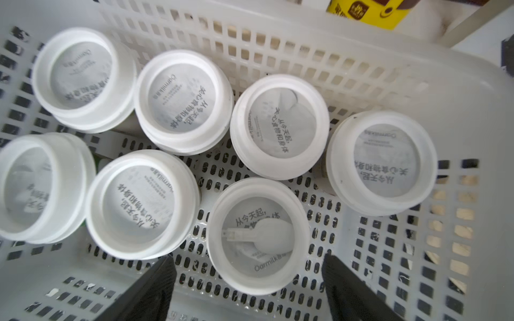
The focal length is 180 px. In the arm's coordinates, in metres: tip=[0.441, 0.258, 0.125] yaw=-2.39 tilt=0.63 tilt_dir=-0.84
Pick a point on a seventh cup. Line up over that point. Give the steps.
Seventh cup: at (257, 236)
Going straight down, the gripper lands at: (249, 249)
Error right in the picture ≈ 0.005 m
Error up in the picture ≈ 0.009 m
Picture right, in the arm's axes = (cos(yaw), sin(yaw)) = (cos(-2.39), sin(-2.39)) = (-0.731, -0.683)
Picture up, in the arm's axes = (-sin(yaw), cos(yaw)) = (0.683, -0.731)
Move = error right × picture right + error up × picture up = 0.005 × (-0.731, -0.683) + 0.009 × (0.683, -0.731) = (0.002, -0.010) m
New position = tip + move = (0.441, 0.258) + (0.002, -0.010) = (0.443, 0.248) m
Distance to move = √(0.002² + (-0.010)²) = 0.010 m
Lined up to begin with (within 0.02 m)? 0.010 < 0.02, so yes
